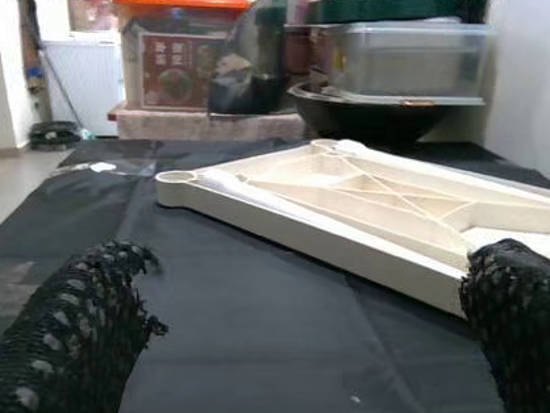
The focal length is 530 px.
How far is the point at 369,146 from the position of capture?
106.0 cm

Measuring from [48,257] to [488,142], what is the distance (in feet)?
2.80

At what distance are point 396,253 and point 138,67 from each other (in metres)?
1.07

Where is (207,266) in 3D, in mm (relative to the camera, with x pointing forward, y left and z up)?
(524, 66, -60)

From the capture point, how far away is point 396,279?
468 millimetres

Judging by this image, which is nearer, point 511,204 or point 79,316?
point 79,316

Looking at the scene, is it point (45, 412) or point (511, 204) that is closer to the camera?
point (45, 412)

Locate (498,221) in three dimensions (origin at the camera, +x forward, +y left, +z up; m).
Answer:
(0.623, -0.259, -0.018)

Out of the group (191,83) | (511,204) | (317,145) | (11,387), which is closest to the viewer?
(11,387)

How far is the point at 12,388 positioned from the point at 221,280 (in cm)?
44.0

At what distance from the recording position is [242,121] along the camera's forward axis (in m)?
1.36

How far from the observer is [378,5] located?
102.6cm

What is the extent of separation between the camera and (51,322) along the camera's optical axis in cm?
7.0

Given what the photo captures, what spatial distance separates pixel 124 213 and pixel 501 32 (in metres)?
0.77

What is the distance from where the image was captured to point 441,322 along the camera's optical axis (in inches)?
17.15

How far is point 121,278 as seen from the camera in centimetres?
8.6

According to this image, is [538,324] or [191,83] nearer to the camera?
[538,324]

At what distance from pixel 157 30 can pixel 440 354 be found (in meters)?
1.16

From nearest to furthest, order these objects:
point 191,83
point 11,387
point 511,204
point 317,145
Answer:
point 11,387, point 511,204, point 317,145, point 191,83

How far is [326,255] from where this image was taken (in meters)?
0.52

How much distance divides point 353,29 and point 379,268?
2.205 feet

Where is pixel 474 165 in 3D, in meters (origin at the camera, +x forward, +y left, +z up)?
(0.948, -0.351, 0.072)

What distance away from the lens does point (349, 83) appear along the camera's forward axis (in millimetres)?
1084
